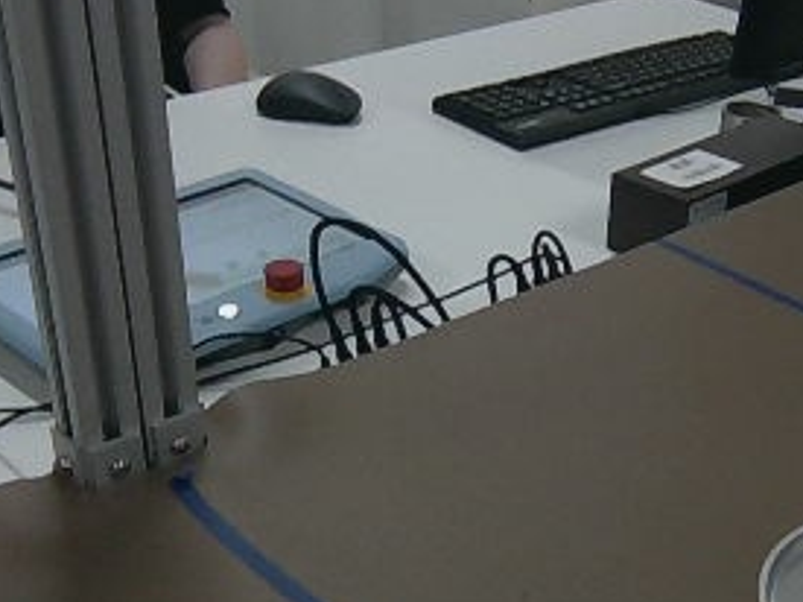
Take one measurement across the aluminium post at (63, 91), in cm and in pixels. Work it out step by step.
True size ≈ 6.6 cm
Opposite edges: (2, 99), (161, 80)
Size in pixels = √((161 - 2)² + (99 - 80)²) = 160 px
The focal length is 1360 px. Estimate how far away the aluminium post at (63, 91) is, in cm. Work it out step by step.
Depth = focal length · true size / size in pixels = 1360 · 6.6 / 160 = 56.1 cm
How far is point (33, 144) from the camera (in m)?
0.571
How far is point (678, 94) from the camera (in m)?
1.557
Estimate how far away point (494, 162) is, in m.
1.394
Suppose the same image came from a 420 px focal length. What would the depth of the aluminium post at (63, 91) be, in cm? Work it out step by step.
Depth = focal length · true size / size in pixels = 420 · 6.6 / 160 = 17.3 cm
